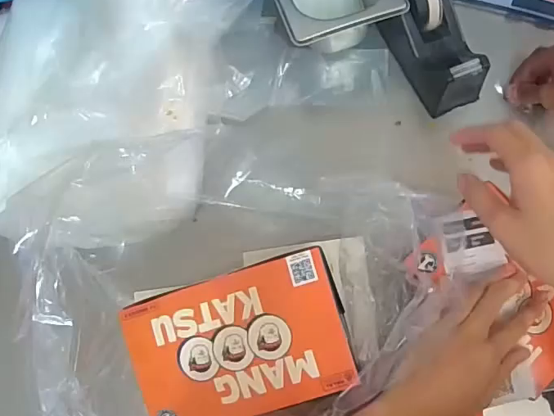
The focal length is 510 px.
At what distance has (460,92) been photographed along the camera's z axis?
0.45 metres

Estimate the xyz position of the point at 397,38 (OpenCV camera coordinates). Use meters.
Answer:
(0.113, -0.175, 0.486)

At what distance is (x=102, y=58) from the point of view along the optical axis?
480 mm

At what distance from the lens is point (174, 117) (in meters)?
0.46

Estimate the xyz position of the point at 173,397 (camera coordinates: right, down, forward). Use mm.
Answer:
(-87, 142, 371)

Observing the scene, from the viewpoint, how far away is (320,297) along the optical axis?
368 mm

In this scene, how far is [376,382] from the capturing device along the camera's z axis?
0.35m

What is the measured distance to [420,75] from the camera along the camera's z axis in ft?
1.58

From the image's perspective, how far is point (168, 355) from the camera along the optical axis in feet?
1.23

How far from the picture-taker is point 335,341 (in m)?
0.36

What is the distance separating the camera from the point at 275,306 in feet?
1.22
